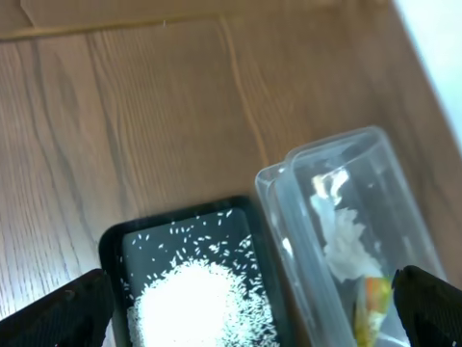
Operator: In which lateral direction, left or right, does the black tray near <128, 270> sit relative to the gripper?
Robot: The black tray near <128, 270>? left.
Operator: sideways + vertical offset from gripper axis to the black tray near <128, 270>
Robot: Go 14.8 centimeters to the left and 19.8 centimeters down.
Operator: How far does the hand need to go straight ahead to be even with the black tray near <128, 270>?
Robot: 21.6 centimeters ahead.
